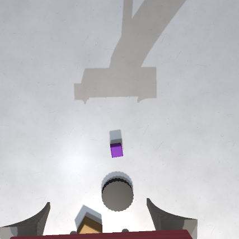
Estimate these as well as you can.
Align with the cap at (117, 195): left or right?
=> Right.
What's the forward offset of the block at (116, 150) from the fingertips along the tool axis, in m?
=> Around 0.167 meters.
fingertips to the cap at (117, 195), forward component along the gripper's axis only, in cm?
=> Around 17.3 centimeters.
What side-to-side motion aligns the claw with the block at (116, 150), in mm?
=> Right by 36 millimeters.
